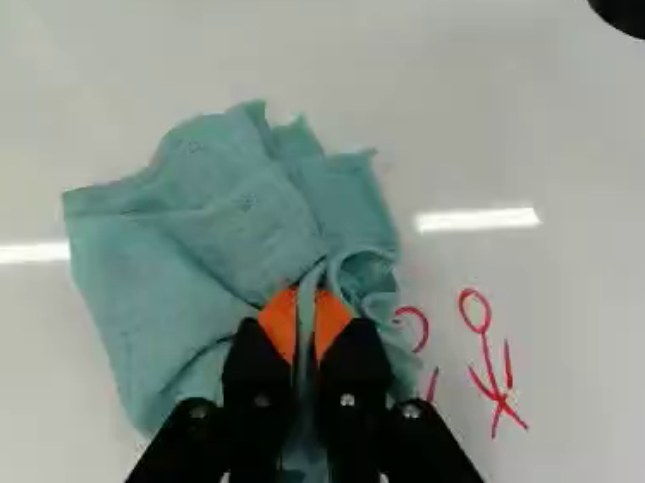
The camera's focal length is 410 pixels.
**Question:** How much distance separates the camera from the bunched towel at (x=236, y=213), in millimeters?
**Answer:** Around 193 mm.

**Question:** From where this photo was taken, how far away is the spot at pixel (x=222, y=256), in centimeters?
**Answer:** It's 19.1 cm away.

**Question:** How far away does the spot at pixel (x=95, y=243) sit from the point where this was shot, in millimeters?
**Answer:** It's 203 mm away.

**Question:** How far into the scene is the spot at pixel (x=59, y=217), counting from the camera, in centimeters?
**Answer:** Somewhere near 23.7 cm.

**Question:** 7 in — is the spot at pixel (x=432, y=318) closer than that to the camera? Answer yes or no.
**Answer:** no

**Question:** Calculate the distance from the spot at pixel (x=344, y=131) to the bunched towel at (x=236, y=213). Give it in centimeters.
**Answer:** About 10.6 cm, straight-line.

